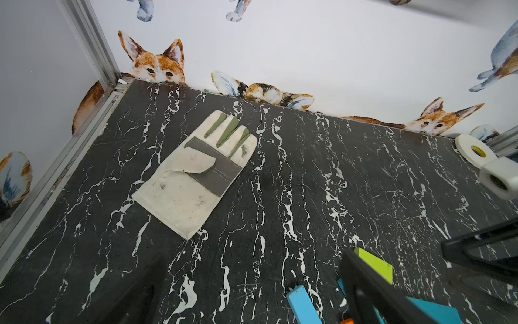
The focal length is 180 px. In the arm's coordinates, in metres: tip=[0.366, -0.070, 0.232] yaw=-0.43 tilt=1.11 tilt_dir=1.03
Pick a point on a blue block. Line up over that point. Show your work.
Blue block: pixel (297, 297)
Spot straight below the gripper: (224, 284)
Gap right in the picture ≈ 0.107 m
Gap up in the picture ≈ -0.015 m
Picture right, in the arm's axes = (cos(yaw), sin(yaw)) = (cos(-0.43), sin(-0.43)) = (0.909, -0.417)
Picture up, in the arm's axes = (-sin(yaw), cos(yaw)) = (0.417, 0.909)
Move = gap right · picture right + gap up · picture up = 0.107 · (0.909, -0.417) + (-0.015) · (0.417, 0.909) = (0.091, -0.058) m
Goal = tip + move = (0.366, -0.070) + (0.091, -0.058) = (0.457, -0.128) m
Distance to move = √(0.091² + (-0.058)²) = 0.108 m
Lined up before the move (within 0.02 m)? 0.108 ≥ 0.02, so no
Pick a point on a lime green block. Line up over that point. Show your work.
Lime green block: pixel (384, 267)
Spot straight below the gripper: (224, 284)
Gap right in the picture ≈ 0.268 m
Gap up in the picture ≈ 0.023 m
Picture right, in the arm's axes = (cos(yaw), sin(yaw)) = (cos(-0.43), sin(-0.43)) = (0.909, -0.417)
Picture up, in the arm's axes = (-sin(yaw), cos(yaw)) = (0.417, 0.909)
Move = gap right · picture right + gap up · picture up = 0.268 · (0.909, -0.417) + 0.023 · (0.417, 0.909) = (0.253, -0.091) m
Goal = tip + move = (0.366, -0.070) + (0.253, -0.091) = (0.619, -0.161) m
Distance to move = √(0.253² + (-0.091)²) = 0.269 m
Lined up before the move (within 0.02 m)? 0.269 ≥ 0.02, so no
